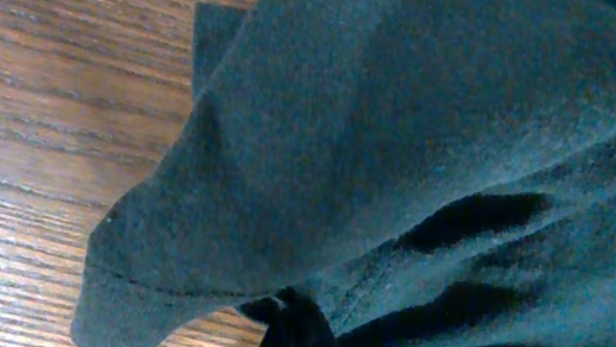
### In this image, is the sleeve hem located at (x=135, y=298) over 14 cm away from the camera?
no

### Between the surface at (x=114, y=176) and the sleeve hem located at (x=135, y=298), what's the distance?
2.9 cm

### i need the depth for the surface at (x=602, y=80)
9.2 cm

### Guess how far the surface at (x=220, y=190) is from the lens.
7.9 cm

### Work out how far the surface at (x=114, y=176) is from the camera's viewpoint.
9.5 cm

